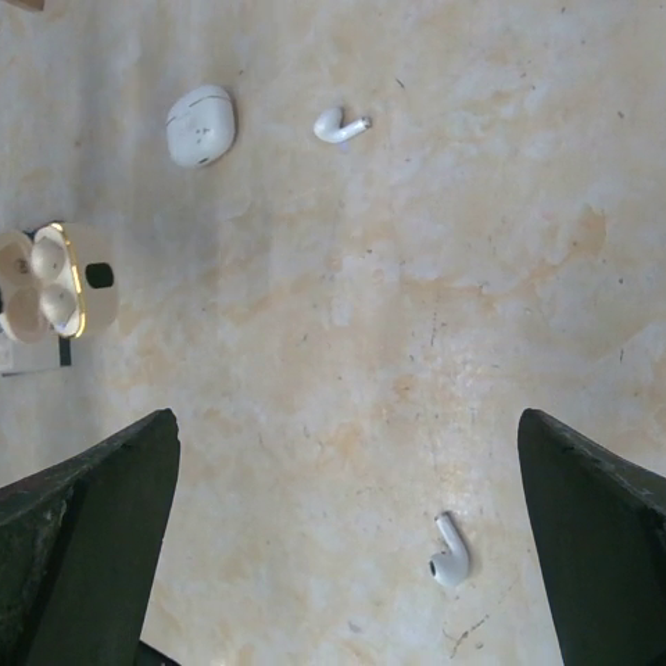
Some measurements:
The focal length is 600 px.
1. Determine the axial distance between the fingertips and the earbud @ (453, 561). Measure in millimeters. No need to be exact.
About 19 mm
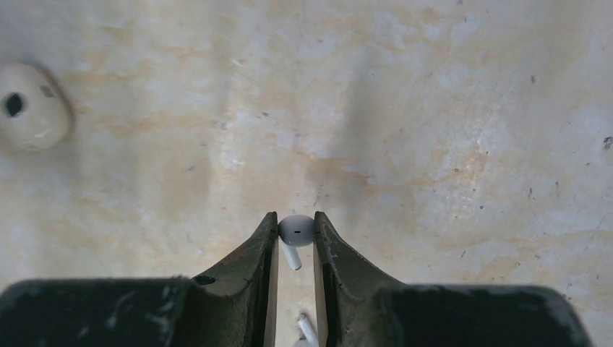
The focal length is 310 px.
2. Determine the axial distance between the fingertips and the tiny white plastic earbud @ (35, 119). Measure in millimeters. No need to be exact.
About 75 mm
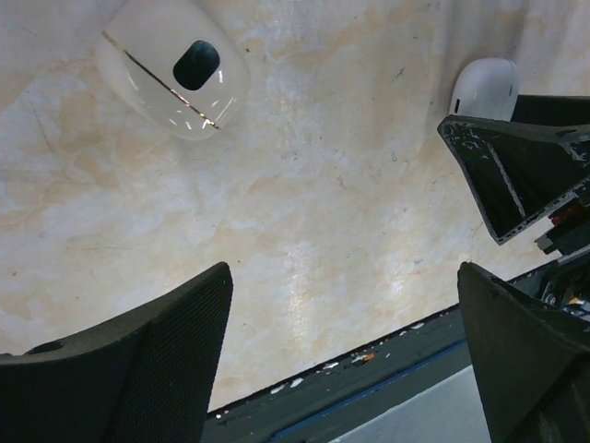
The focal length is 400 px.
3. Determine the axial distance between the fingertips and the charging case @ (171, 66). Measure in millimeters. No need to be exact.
About 55 mm
